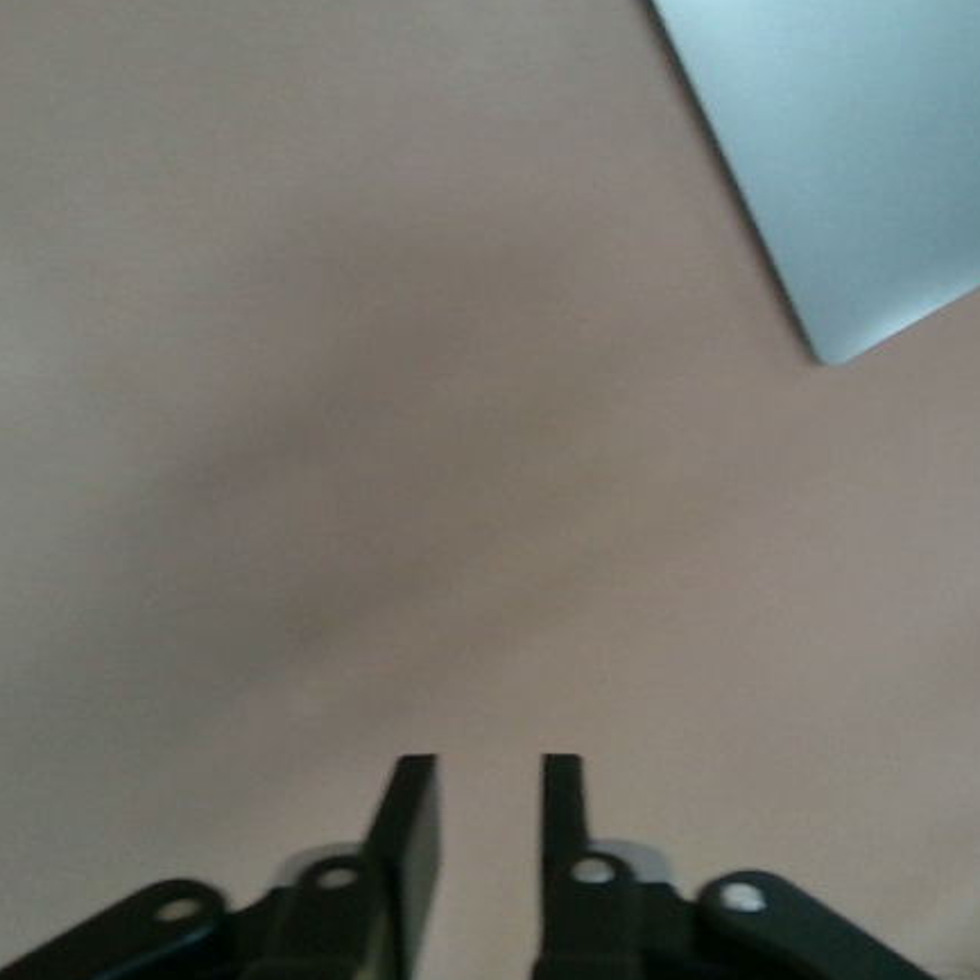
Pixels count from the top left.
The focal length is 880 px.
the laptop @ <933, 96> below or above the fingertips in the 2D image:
above
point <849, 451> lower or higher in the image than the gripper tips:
higher
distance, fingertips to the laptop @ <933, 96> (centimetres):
32.7
